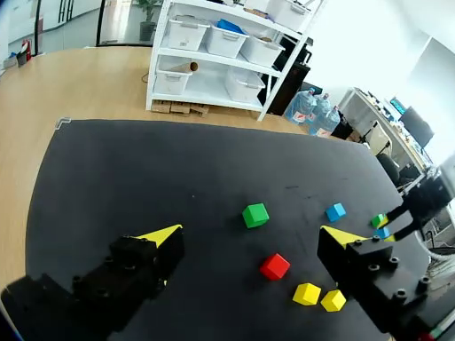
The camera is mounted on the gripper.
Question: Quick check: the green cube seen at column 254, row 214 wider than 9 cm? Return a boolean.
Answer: false

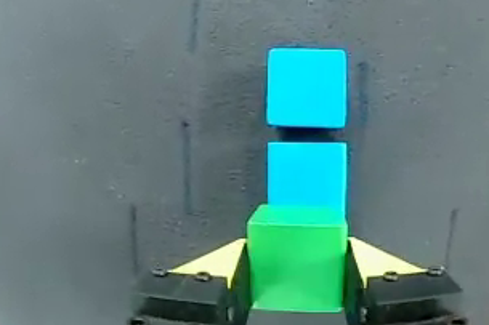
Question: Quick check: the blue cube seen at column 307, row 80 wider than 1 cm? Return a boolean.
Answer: true

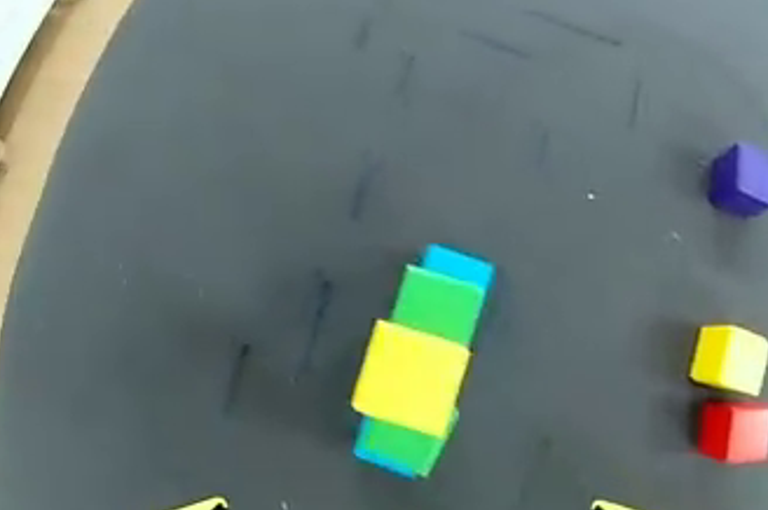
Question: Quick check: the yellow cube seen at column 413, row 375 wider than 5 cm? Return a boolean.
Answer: false

